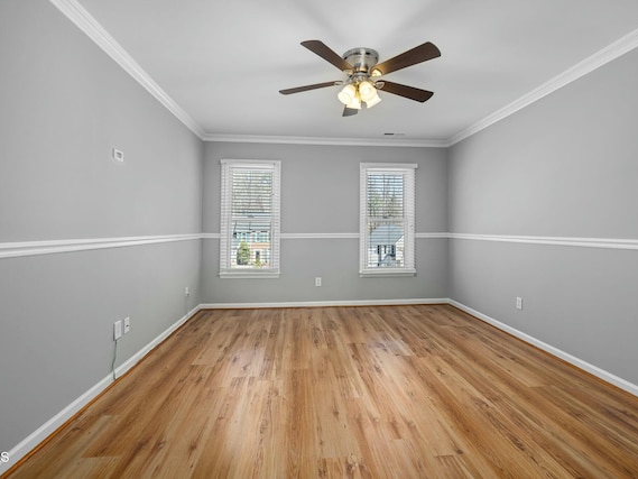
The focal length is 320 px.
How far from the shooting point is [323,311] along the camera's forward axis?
456 centimetres

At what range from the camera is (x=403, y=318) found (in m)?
4.19

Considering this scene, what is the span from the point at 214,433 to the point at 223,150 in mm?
3814

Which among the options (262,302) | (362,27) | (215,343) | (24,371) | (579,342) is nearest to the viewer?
(24,371)

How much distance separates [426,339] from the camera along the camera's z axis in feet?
11.0

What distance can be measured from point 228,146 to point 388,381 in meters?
3.82

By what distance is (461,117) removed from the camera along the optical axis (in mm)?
3891

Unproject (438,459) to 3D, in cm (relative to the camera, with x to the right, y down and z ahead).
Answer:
(61, 111, 159)

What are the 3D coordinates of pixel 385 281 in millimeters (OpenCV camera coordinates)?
(1026, 640, 4898)

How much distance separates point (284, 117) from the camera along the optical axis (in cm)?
391

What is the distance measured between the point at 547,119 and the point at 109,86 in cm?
380

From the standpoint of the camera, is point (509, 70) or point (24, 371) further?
point (509, 70)

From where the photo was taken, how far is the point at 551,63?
8.47 feet

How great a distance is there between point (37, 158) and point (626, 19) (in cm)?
367

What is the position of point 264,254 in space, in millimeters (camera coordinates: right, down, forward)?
(-810, 218, 4796)

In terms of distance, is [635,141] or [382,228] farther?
[382,228]

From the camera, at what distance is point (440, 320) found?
4.07 m

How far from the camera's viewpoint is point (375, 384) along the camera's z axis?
239 cm

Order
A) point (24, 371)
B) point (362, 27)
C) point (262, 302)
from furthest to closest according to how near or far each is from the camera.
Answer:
point (262, 302) > point (362, 27) > point (24, 371)

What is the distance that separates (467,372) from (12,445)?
2.85 meters

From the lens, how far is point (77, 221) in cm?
210

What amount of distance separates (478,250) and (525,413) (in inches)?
99.1
